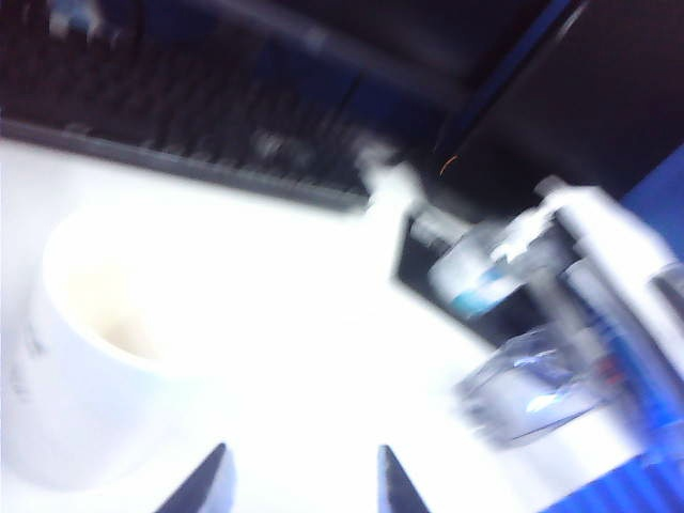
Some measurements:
**Question:** Work out how far the spot at pixel (84, 423) is from the white ceramic cup near (97, 342). (in millimeters) Roughly is fine. Digits only.
**Answer:** 48

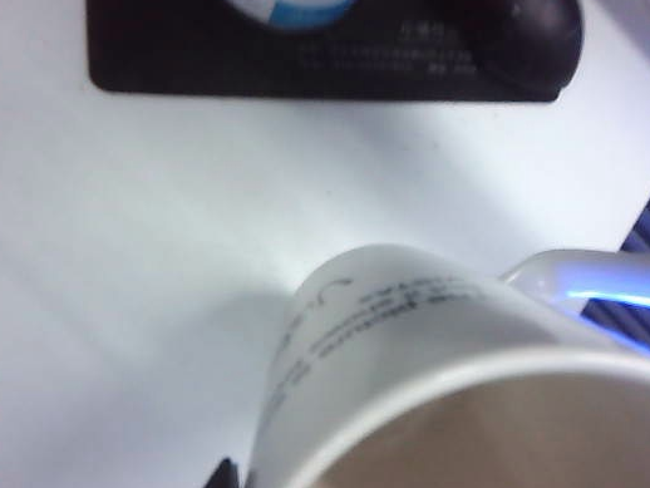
**Question:** Work out how far the black mouse near (517, 15) is from the white ceramic cup near (404, 341). (in millimeters) Roughly is fine. Digits only.
**Answer:** 247

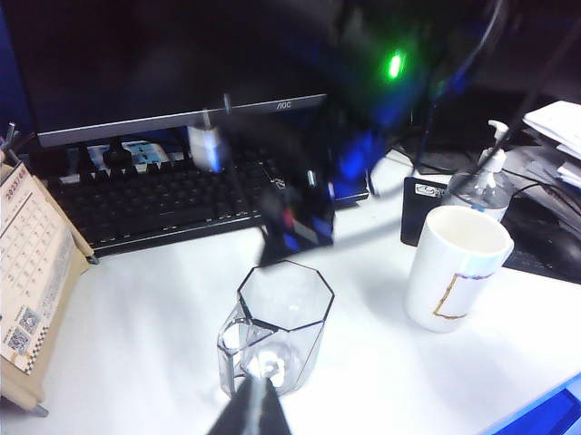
**Question:** Work out how far the spot at pixel (171, 312) is from the spot at pixel (7, 94). (in millimeters) Roughly is fine. Digits only.
**Answer:** 383

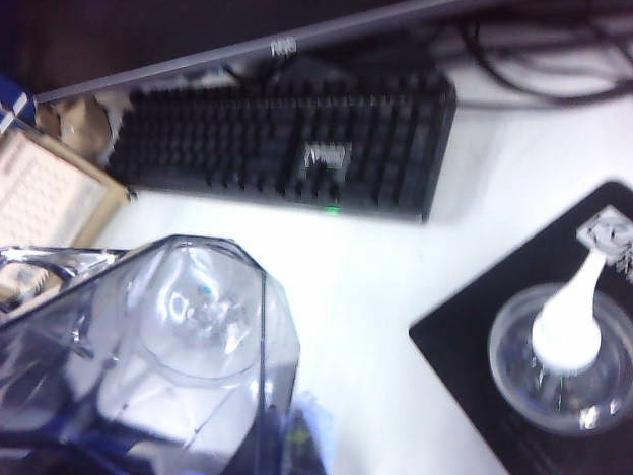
**Question:** Work out how far the spot at pixel (95, 42) is from the spot at pixel (437, 304). (in millimeters) Roughly is fine. Digits only.
**Answer:** 372

